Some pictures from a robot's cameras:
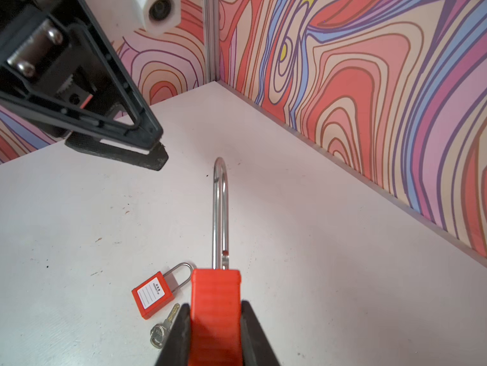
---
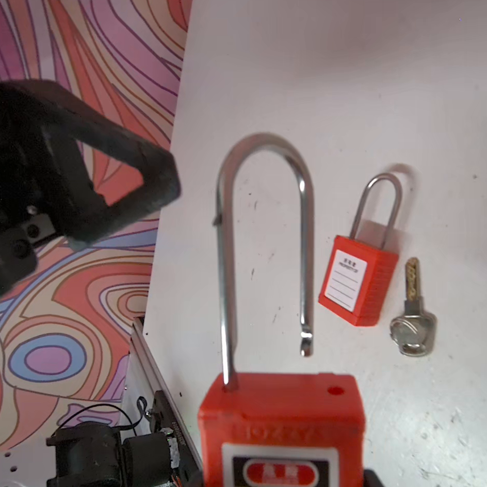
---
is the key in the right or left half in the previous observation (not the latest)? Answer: left
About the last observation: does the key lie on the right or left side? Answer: right
